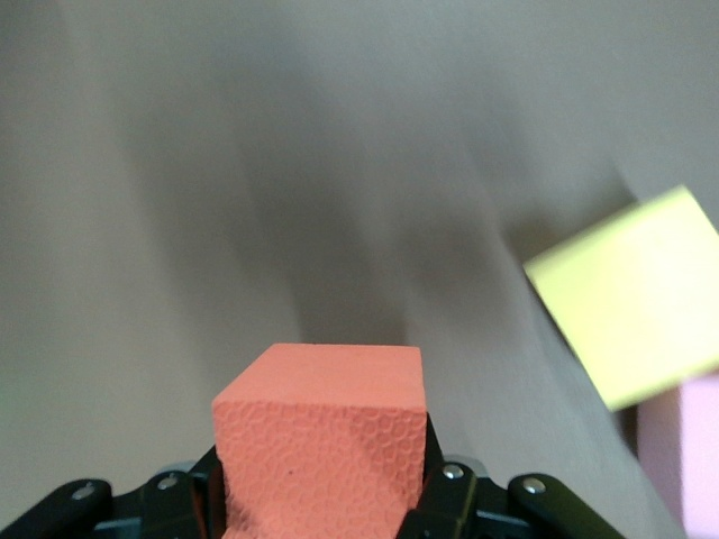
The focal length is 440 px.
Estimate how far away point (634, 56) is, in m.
0.20
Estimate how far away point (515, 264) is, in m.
0.23
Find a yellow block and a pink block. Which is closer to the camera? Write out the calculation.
Yellow block: at (627, 289), depth: about 16.1 cm
Pink block: at (320, 426), depth: about 11.6 cm
Compare the depths: 11.6 < 16.1
Closer: pink block
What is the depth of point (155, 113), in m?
0.29
